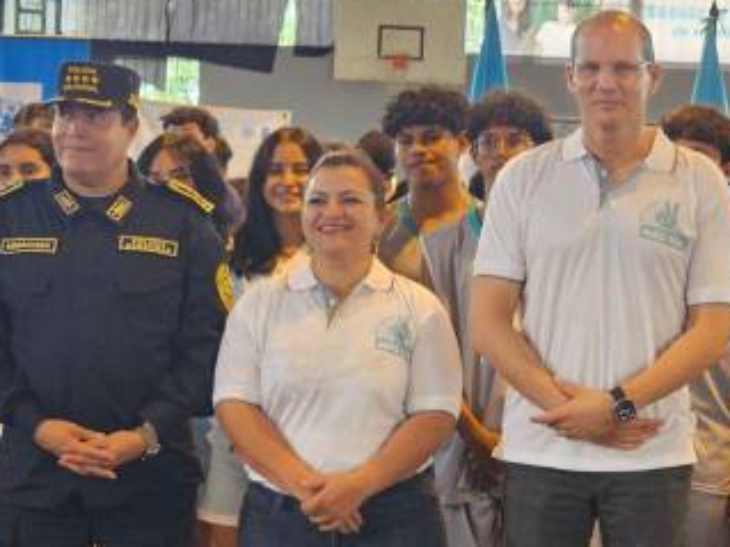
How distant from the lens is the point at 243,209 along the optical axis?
5828 mm

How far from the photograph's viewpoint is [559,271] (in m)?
4.01

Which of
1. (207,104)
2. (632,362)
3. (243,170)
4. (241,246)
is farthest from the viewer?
(207,104)

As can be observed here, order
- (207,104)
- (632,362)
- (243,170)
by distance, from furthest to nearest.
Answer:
(207,104) → (243,170) → (632,362)

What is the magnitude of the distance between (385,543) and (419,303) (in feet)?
1.95

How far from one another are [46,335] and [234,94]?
1508 centimetres

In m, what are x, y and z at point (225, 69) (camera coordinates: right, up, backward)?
(-1.57, 2.30, -19.28)

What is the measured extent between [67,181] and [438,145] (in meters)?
1.16

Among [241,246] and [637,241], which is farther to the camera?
[241,246]

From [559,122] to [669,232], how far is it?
1120 centimetres

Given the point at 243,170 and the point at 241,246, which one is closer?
the point at 241,246

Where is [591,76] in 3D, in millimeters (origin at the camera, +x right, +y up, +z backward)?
(542, 471, -4069)

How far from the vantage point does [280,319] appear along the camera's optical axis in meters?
4.11

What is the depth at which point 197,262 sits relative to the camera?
14.4 feet

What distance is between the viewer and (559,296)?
4005 mm

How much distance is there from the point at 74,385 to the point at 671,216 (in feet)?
5.03

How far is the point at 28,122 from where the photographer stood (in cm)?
662

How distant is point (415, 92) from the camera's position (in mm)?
5104

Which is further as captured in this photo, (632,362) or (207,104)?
(207,104)

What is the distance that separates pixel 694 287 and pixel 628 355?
245 millimetres

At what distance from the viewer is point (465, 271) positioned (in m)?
4.89

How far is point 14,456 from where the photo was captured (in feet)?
14.3

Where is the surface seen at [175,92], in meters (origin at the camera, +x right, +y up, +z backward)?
(-2.16, 2.05, -19.43)
